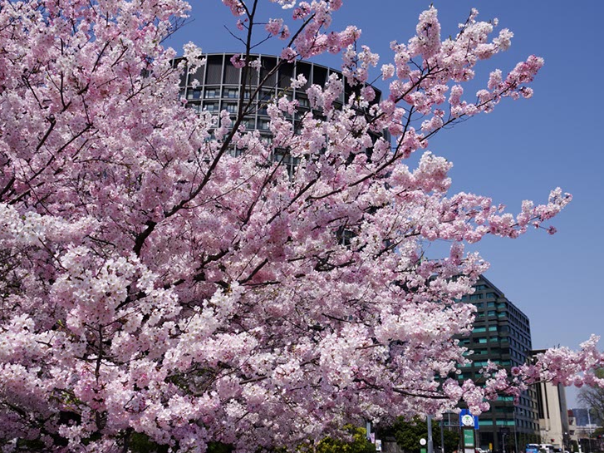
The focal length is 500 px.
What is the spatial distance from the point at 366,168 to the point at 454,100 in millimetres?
1896

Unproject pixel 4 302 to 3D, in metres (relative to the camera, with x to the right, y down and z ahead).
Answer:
(-4.57, 1.16, 7.66)

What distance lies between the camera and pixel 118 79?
18.6 feet

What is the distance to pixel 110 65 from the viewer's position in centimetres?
563

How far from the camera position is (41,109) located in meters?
5.84

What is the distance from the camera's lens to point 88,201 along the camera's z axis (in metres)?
7.14

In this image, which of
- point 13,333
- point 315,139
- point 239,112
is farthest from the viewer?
point 315,139

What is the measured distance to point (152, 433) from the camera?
4.51m

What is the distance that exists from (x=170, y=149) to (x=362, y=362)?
3.47 m

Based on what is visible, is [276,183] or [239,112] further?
[276,183]

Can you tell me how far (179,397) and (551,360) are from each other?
685 cm

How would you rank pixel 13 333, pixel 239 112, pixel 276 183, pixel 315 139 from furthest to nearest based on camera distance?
1. pixel 276 183
2. pixel 315 139
3. pixel 239 112
4. pixel 13 333

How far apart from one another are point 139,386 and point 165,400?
687 millimetres

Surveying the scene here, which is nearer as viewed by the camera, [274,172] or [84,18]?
[274,172]

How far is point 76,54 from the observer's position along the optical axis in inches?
209

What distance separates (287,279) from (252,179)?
5.33ft

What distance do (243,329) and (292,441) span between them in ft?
20.0

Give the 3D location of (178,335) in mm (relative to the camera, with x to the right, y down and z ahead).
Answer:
(-1134, 997, 4569)

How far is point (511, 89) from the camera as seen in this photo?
7.03 m

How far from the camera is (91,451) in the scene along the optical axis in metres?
5.40

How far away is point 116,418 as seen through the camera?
422cm

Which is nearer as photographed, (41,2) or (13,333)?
(13,333)

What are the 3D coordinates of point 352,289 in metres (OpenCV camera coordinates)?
(0.84, 1.05, 8.29)
